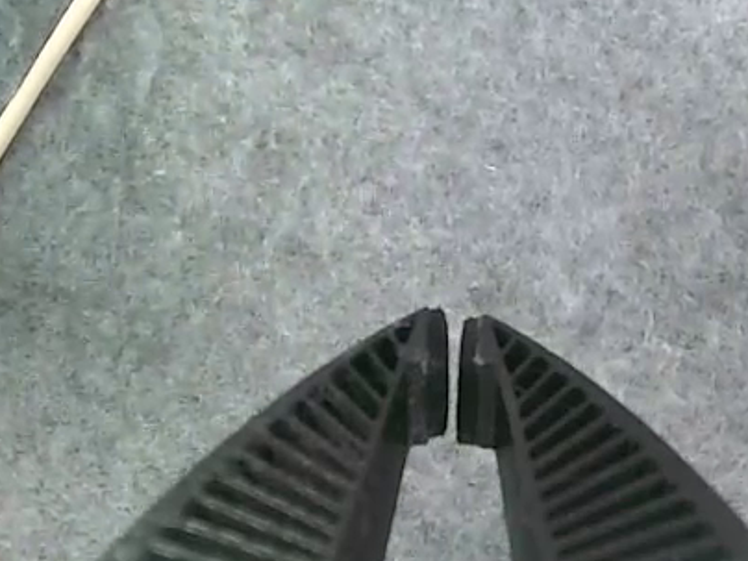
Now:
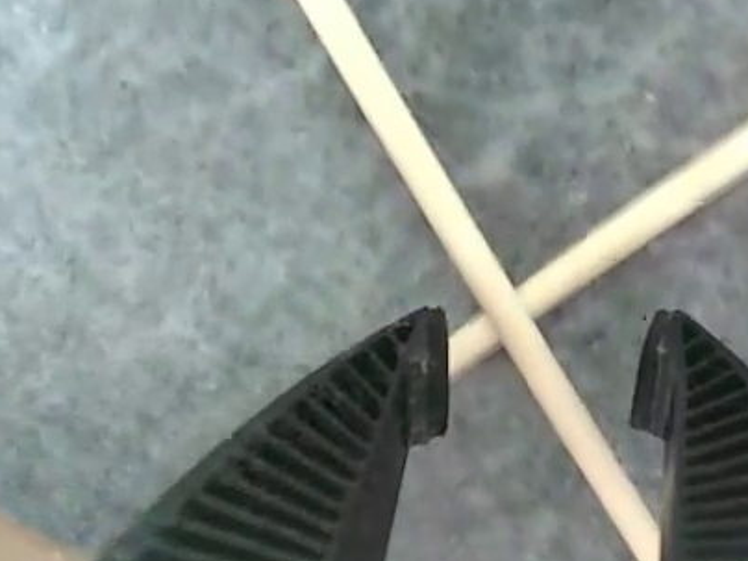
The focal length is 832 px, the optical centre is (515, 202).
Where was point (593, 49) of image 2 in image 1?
out of view
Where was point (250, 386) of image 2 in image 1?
out of view
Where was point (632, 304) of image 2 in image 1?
[116, 43]
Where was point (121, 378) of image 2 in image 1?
out of view
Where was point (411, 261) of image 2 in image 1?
out of view
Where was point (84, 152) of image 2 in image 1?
out of view
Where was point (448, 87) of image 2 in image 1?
out of view
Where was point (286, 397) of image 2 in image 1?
on the gripper
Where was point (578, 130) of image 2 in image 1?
out of view
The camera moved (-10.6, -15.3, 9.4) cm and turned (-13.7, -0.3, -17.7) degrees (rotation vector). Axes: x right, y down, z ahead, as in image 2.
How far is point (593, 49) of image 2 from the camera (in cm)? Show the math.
Match in image 1: out of view, so can't triangulate
Depth by eye ≈ 12.0 cm
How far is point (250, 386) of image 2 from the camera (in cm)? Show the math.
Match in image 1: out of view, so can't triangulate
Depth by eye ≈ 13.8 cm
